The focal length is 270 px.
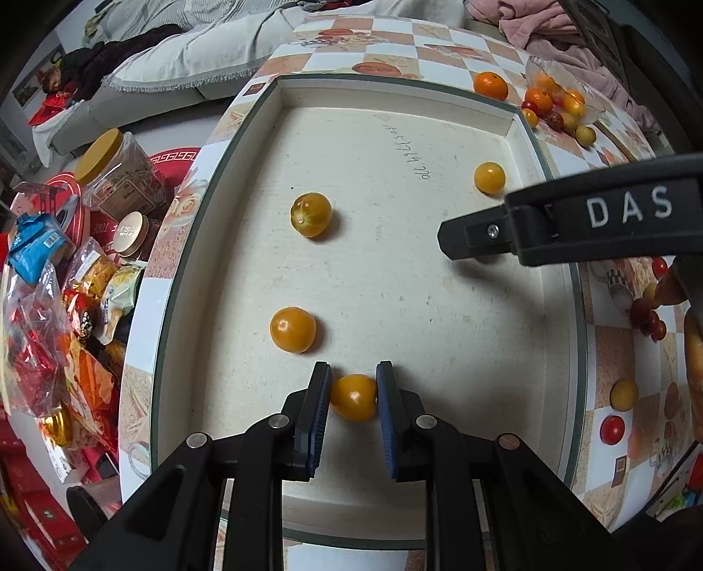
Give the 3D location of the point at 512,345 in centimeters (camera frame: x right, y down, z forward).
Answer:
(8.9, 2.6, 13.3)

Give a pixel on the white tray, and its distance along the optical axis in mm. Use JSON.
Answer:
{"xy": [440, 308], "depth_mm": 138}

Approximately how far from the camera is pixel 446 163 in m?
0.168

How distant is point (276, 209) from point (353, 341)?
0.306 feet

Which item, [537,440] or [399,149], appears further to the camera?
[399,149]

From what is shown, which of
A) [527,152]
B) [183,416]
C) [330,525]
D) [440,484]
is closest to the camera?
[440,484]

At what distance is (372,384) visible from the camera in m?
0.113

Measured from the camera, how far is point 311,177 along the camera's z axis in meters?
0.163

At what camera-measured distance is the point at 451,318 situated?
0.448 feet

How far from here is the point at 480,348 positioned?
0.434ft

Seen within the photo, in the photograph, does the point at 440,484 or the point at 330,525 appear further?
the point at 330,525

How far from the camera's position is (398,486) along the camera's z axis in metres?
0.113

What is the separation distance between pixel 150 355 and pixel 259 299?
0.283ft

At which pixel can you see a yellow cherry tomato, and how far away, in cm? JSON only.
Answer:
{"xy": [354, 396], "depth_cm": 10.9}

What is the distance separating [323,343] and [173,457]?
90 millimetres

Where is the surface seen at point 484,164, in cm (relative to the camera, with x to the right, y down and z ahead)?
(8.6, -9.0, 14.9)

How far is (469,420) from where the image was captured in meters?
0.122

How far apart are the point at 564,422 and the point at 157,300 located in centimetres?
25.3

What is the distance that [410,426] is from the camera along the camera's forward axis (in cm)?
7.7
